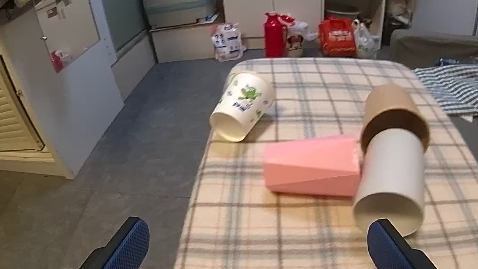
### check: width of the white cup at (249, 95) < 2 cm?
no

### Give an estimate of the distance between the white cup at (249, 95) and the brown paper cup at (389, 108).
roughly 17.7 cm

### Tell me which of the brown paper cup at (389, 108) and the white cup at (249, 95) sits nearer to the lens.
the brown paper cup

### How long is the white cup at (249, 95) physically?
roughly 9.9 cm

